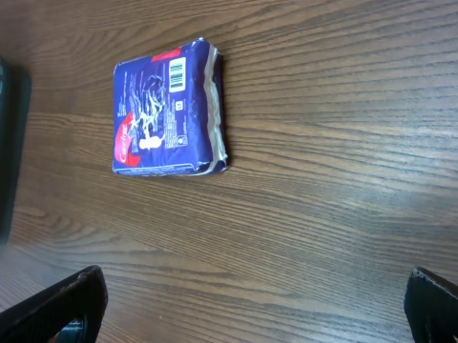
Q1. From fingertips to the barcode seen at (176,63), what's the distance?
A1. 25.8cm

Q2. The distance from the gripper fingertips to the purple packet seen at (166,84) is what?
A2. 25.5cm

